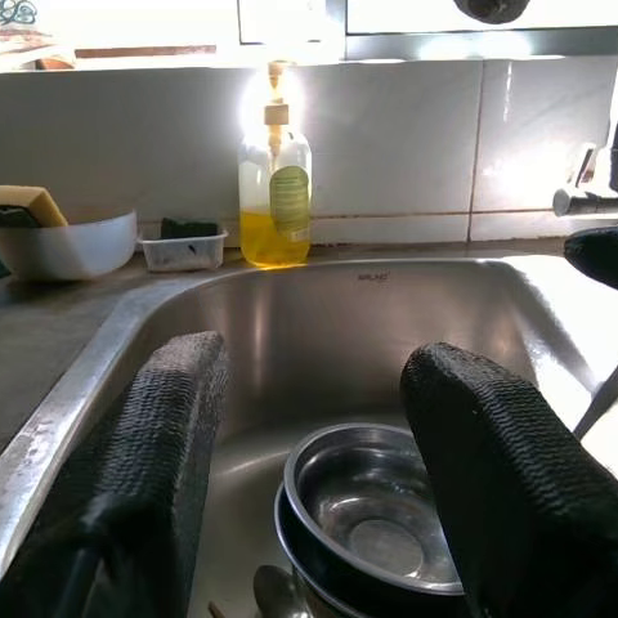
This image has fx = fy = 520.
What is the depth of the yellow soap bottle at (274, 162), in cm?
47.4
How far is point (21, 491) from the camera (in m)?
0.199
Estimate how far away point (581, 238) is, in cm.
19.1
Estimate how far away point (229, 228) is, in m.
0.561
